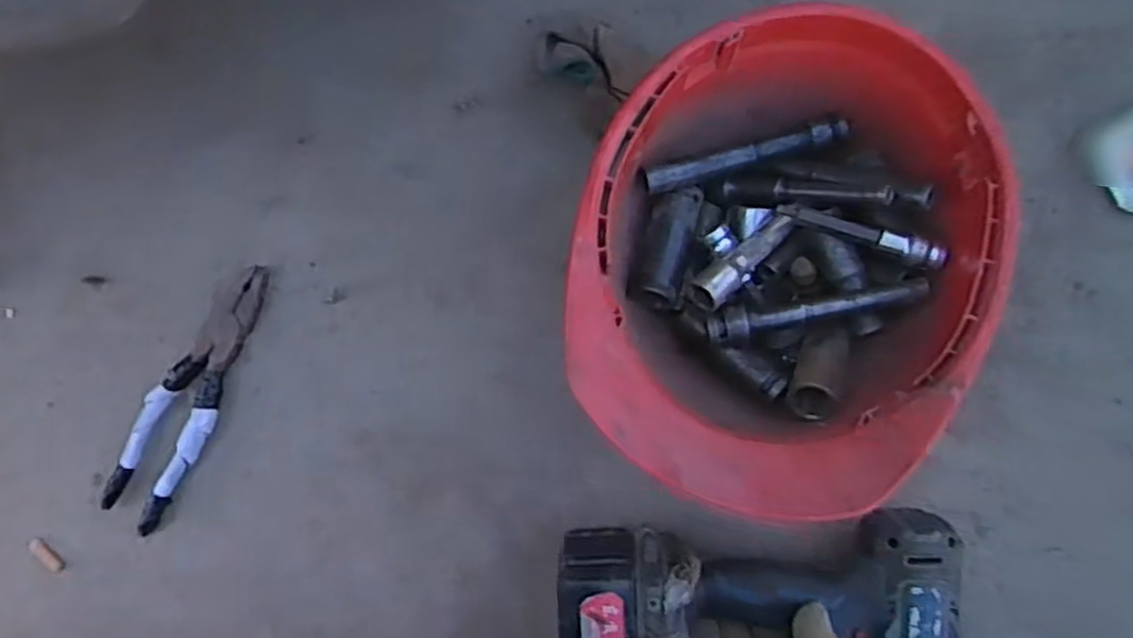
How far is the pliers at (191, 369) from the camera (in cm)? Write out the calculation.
Opposite edges: (269, 276), (136, 528)
Physical span across the view ≈ 20.5 cm
Span in pixels = √((269 − 136)² + (528 − 276)²) = 285 px
Focal length ≈ 820 px
Distance from the camera = focal length × physical span / span in pixels = 820 × 20.5 / 285 = 59.0 cm
